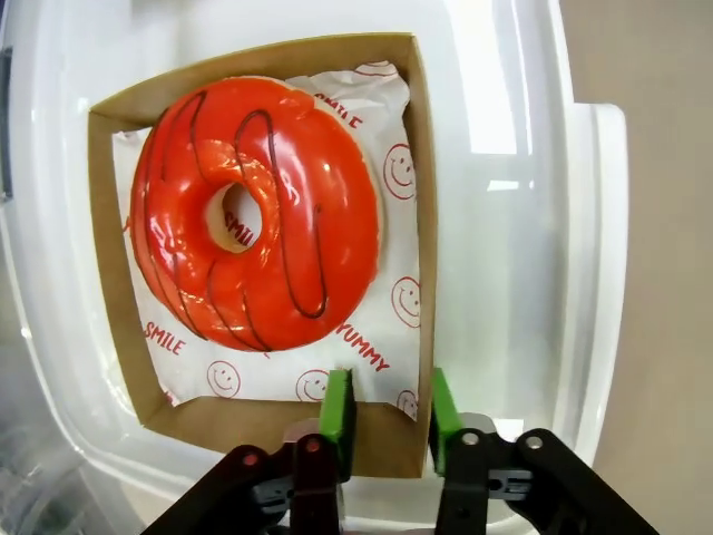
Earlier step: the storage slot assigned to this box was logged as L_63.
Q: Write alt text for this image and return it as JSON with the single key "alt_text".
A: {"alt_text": "Robot gripper with green fingertips at the edge of a cardboard box holding a red-orange glazed donut"}
Q: Farther one, the surface at (x=478, y=308) or the surface at (x=19, y=315)? Reply in plain English.
A: That's the surface at (x=19, y=315).
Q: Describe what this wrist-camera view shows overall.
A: A glazed ring donut with dark drizzled lines sits on printed paper inside a brown cardboard box, which rests in a white plastic container. Two dark gripper fingers with green tips reach in from the bottom, one on each side of the box's wall. A plain tan surface is visible to the right.
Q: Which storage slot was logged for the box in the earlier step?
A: The box was assigned to storage slot L_63.
Q: Distance of the surface at (x=566, y=349) from the lens? Reply in plain English.
A: 12.0 cm, roughly.
Q: distance from camera to the surface at (x=440, y=181)? Reply in plain English.
A: That's 13.4 cm.
Q: Is the point seen at (x=267, y=54) nearer to the camera than the surface at (x=640, y=308), or the other way round? Reply in plain English.
A: Closer: the point seen at (x=267, y=54)
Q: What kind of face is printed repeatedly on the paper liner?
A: The paper is printed with red smiley faces.
